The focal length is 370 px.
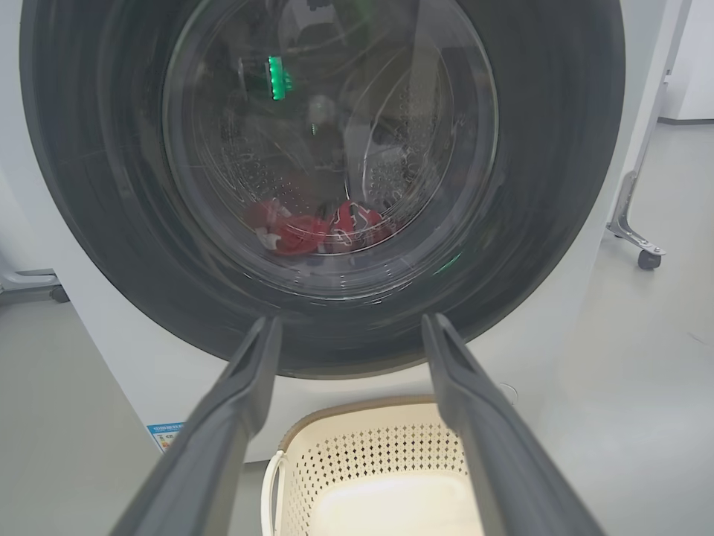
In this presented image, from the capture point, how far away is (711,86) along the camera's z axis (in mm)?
2422

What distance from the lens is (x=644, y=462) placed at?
526 mm

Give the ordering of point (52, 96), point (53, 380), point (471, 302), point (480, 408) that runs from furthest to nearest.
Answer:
point (53, 380) > point (471, 302) > point (52, 96) > point (480, 408)

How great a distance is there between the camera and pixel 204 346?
14.19 inches

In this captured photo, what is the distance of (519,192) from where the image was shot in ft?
1.100

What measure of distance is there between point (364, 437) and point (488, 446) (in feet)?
1.489

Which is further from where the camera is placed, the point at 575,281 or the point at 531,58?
the point at 575,281

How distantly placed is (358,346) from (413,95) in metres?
0.252

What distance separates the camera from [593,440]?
560mm

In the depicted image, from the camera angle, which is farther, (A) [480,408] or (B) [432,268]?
(B) [432,268]

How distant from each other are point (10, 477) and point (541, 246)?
0.820 m

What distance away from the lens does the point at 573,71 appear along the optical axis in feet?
0.908

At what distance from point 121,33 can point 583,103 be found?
0.348 metres

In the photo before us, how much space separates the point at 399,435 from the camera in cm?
48.2

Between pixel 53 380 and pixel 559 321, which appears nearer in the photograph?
pixel 559 321

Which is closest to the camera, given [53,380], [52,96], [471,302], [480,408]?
[480,408]

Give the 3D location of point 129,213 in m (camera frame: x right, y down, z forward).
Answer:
(-0.195, -0.046, 0.301)

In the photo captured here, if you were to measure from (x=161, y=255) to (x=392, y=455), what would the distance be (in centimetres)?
38.6

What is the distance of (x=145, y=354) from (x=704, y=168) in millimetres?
2339

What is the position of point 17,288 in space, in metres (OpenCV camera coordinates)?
(-0.979, 0.060, 0.985)

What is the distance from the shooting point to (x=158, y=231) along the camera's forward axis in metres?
0.318

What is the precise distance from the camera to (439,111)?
1.109 feet

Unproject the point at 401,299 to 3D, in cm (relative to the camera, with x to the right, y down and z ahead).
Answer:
(4.6, 3.4, 38.4)
